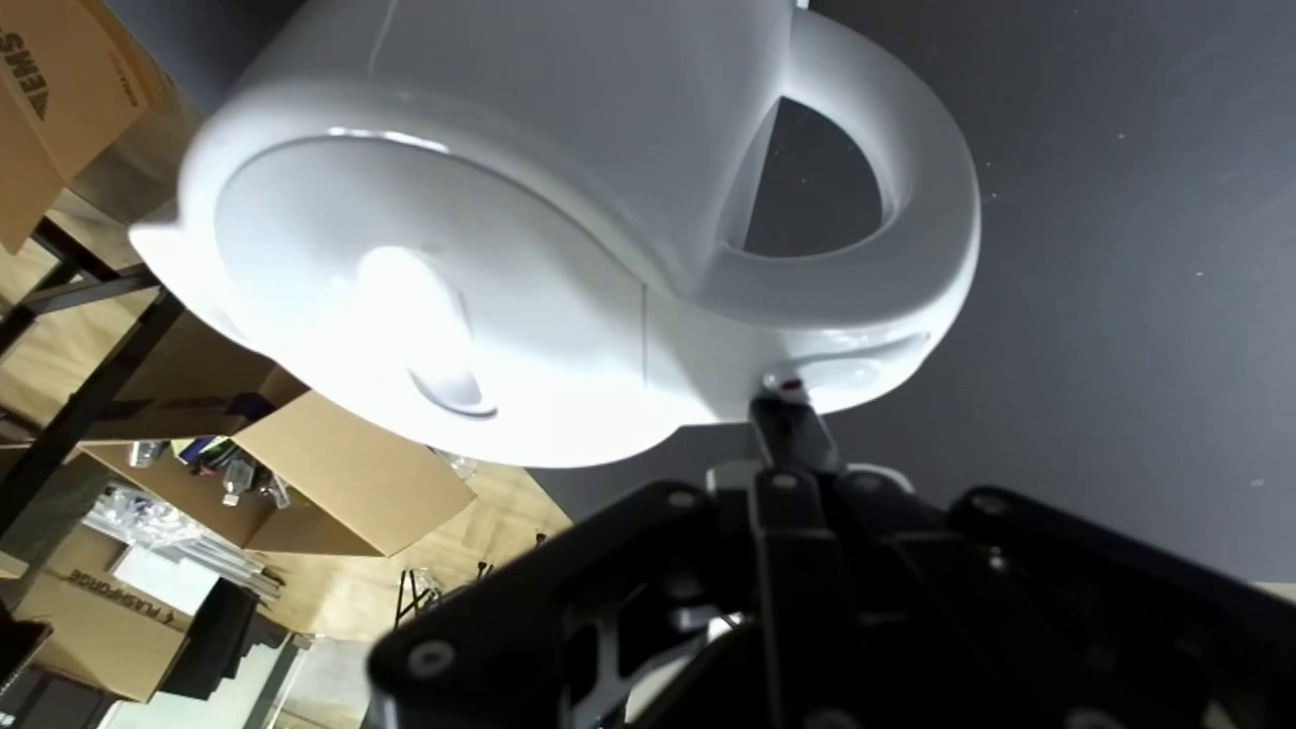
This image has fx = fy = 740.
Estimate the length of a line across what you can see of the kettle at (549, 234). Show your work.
True size: about 19.5 cm
Opposite edges: (130, 234), (981, 234)
Size in the image = 981 - 130 = 851 px
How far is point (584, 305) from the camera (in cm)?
14.4
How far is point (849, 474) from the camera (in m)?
0.132
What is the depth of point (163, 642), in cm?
341.7
